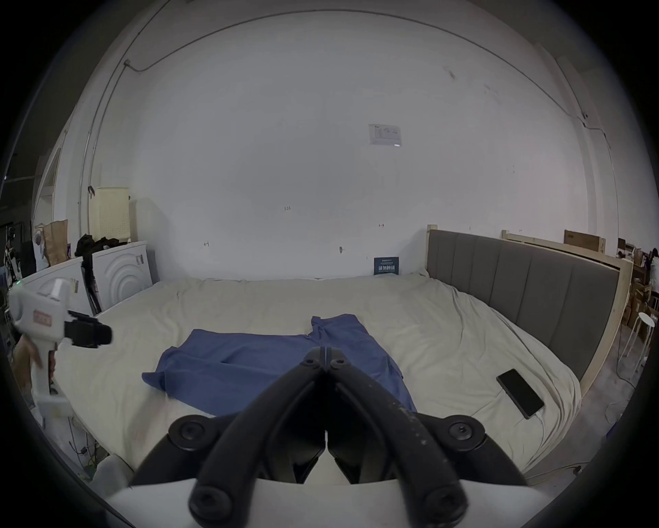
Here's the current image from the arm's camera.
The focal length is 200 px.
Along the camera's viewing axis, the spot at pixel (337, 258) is 126.8 centimeters out.
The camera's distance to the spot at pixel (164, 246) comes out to 123.5 centimeters.
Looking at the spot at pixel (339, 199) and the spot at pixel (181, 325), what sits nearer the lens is the spot at pixel (181, 325).
